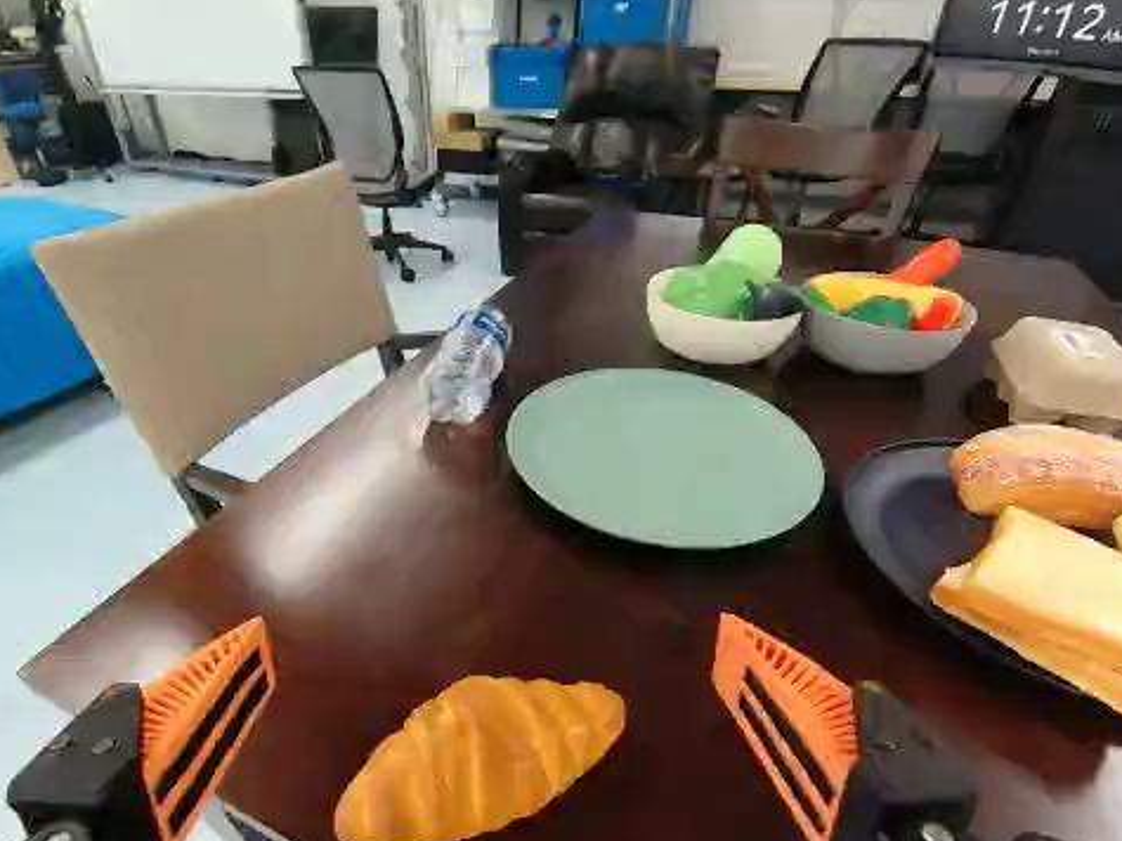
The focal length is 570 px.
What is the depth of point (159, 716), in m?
0.132
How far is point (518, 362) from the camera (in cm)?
62.8
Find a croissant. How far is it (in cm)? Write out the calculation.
Location: (480, 761)
Opposite edges: (432, 699), (517, 822)
Apparent size = √((517 − 432)² + (822 − 699)²) = 150 px
Actual size ≈ 6.4 cm
Distance from the camera = focal length × actual size / apparent size = 570 × 6.4 / 150 = 24.3 cm
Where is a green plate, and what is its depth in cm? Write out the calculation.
Location: (664, 454)
Opposite edges: (505, 445), (823, 472)
Apparent size = √((823 − 505)² + (472 − 445)²) = 319 px
Actual size ≈ 25.4 cm
Distance from the camera = focal length × actual size / apparent size = 570 × 25.4 / 319 = 45.4 cm
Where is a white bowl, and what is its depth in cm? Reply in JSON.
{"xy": [719, 338], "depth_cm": 58.2}
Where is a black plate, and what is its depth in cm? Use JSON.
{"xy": [908, 523], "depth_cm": 41.5}
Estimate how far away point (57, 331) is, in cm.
160.4
